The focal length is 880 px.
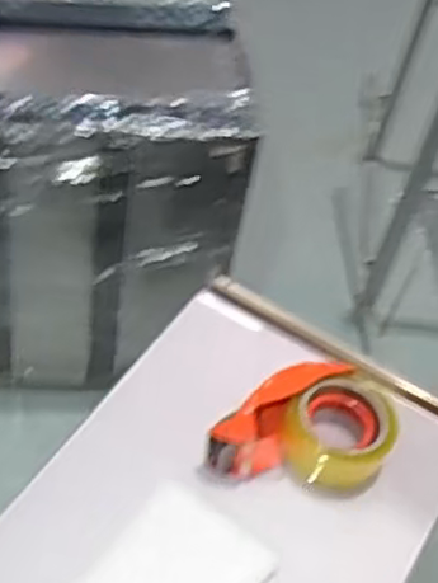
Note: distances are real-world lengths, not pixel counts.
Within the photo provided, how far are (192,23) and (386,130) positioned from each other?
0.925m

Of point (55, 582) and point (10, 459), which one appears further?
point (10, 459)

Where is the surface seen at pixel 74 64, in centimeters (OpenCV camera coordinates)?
(-22.3, -34.7, 136.3)

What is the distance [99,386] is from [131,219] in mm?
381

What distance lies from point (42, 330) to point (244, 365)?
0.554 metres

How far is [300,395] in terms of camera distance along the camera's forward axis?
873 mm

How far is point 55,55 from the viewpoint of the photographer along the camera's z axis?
4.414 feet

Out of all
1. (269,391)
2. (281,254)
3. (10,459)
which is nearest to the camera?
(269,391)

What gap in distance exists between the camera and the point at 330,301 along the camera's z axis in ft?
5.889

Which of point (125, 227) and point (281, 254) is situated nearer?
point (125, 227)

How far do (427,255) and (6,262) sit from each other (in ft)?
3.237

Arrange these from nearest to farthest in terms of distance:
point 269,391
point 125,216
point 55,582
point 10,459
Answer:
1. point 55,582
2. point 269,391
3. point 125,216
4. point 10,459

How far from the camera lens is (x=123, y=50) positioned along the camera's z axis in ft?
4.464

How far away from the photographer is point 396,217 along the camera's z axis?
1.974m

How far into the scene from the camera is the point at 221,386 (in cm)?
95.8

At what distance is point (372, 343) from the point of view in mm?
1774

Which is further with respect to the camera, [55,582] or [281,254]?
[281,254]

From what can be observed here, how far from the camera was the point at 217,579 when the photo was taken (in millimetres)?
793

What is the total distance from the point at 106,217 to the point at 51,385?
0.400m

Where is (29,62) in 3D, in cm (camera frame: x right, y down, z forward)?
(-28.8, -34.6, 134.5)

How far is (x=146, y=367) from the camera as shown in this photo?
3.126 feet

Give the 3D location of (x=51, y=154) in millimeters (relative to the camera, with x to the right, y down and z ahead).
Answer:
(-223, -181, 1167)

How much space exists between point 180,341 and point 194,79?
1.896 feet
